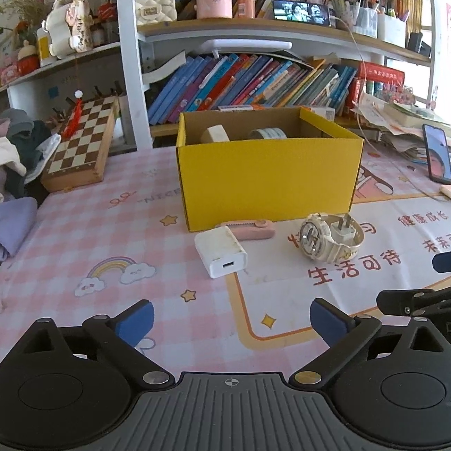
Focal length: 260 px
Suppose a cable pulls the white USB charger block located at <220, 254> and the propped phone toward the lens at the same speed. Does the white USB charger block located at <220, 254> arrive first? yes
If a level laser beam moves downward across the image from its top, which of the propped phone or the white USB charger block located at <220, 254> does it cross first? the propped phone
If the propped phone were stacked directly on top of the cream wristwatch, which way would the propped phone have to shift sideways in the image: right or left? left
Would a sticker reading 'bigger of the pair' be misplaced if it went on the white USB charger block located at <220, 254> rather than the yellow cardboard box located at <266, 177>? yes
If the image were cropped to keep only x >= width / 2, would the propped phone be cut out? no
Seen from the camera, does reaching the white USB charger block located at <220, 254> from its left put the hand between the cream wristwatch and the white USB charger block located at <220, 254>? no
